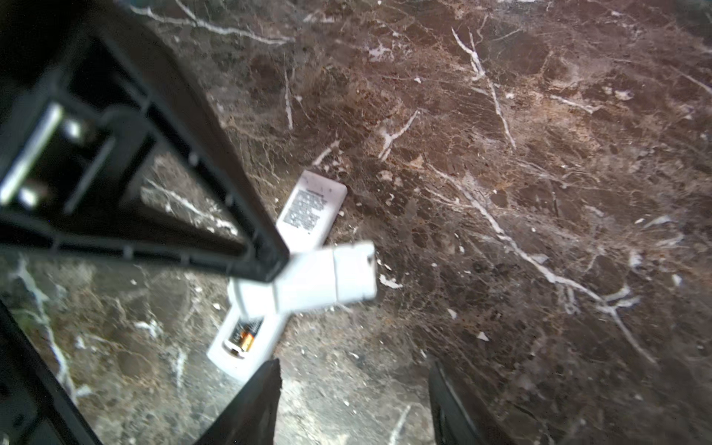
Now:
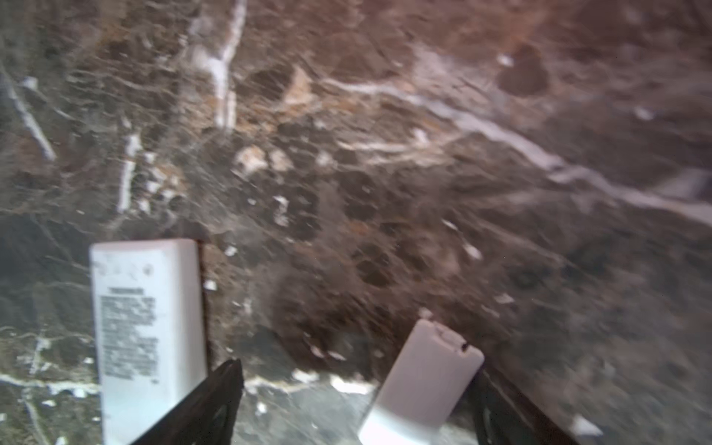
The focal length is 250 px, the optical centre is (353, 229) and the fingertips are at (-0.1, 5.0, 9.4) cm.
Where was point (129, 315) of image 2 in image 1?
[311, 202]
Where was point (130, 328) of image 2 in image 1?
[308, 208]
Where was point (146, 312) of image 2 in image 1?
[320, 205]
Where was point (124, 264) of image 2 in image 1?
[320, 183]
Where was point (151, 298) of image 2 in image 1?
[325, 201]
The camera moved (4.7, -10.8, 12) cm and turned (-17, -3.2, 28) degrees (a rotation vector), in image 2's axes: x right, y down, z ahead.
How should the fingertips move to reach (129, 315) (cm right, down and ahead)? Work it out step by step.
In image 1: (311, 202)
Lens distortion: small
With the camera's turn undone = (311, 202) rotated by (17, 3.2, -28) degrees = (296, 148)
Parallax in x = 296 - 129 = 167 px
Pixels from centre = 296 - 353 = -57 px
Depth = (focal length · move right - pixels from centre · move ahead) / parallax = (250 · 4.7 - (-57) · 12) / 167 = (1175 - (-684)) / 167 = 1859 / 167 = 11.1 cm
Right of the camera ≈ -10.0 cm
Down from the camera ≈ 3.5 cm
Offset = (right, down, depth) - fingertips = (-10.0, 3.5, 11.1) - (-0.1, 5.0, 9.4) = (-9.9, -1.5, 1.7) cm
Between the fingers? no
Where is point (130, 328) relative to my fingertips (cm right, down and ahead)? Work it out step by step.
In image 1: (308, 208)
Lens distortion: small
With the camera's turn undone = (308, 208) rotated by (17, 3.2, -28) degrees = (296, 155)
Parallax in y = 155 - 328 = -173 px
Pixels from centre = 155 - 229 = -74 px
Depth = (focal length · move down - pixels from centre · move ahead) / parallax = (250 · (-10.8) - (-74) · 12) / (-173) = (-2700 - (-888)) / (-173) = -1812 / (-173) = 10.5 cm
Right of the camera ≈ -9.4 cm
Down from the camera ≈ 3.9 cm
Offset = (right, down, depth) - fingertips = (-9.4, 3.9, 10.5) - (-0.1, 5.0, 9.4) = (-9.3, -1.1, 1.1) cm
Between the fingers? no
